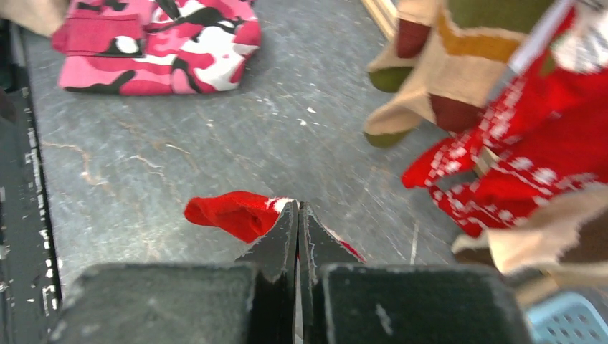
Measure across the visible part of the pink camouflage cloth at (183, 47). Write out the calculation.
Actual size ≈ 28.1 cm
Opposite edges: (53, 47), (258, 47)
Size in pixels = 258 - 53 = 205 px
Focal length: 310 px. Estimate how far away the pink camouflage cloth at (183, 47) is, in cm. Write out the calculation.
Depth = focal length · actual size / size in pixels = 310 · 28.1 / 205 = 42.5 cm
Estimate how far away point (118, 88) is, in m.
0.416
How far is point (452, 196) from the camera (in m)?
0.284
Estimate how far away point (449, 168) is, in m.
0.260
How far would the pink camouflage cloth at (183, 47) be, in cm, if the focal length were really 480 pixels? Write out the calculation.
Depth = focal length · actual size / size in pixels = 480 · 28.1 / 205 = 65.8 cm
